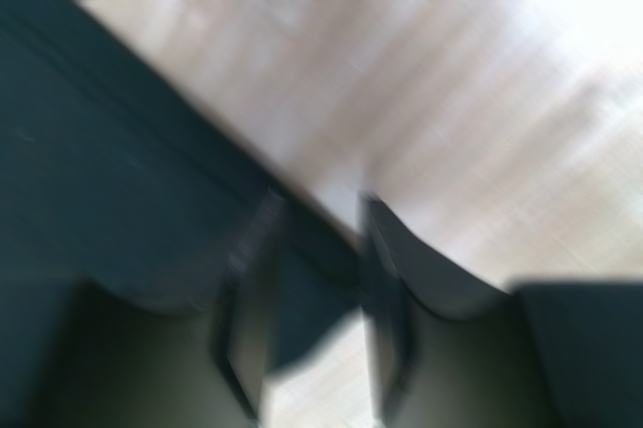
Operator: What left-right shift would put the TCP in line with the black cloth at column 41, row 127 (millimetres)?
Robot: Left 94 millimeters
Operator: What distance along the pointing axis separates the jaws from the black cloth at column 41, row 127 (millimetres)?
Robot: Approximately 28 millimeters
